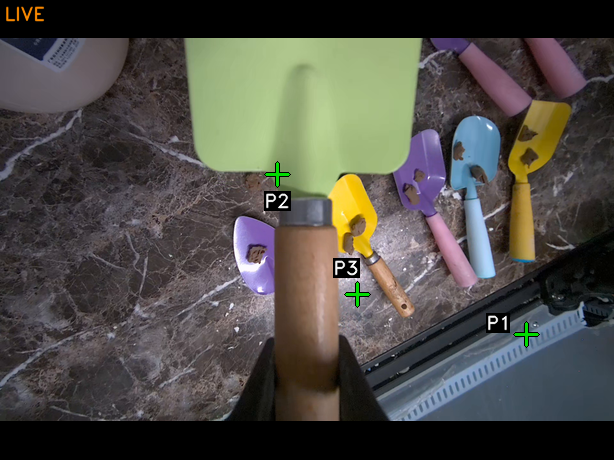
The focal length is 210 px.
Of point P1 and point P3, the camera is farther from point P1.
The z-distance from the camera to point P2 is 7.6 cm.
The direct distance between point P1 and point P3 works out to 30.1 cm.
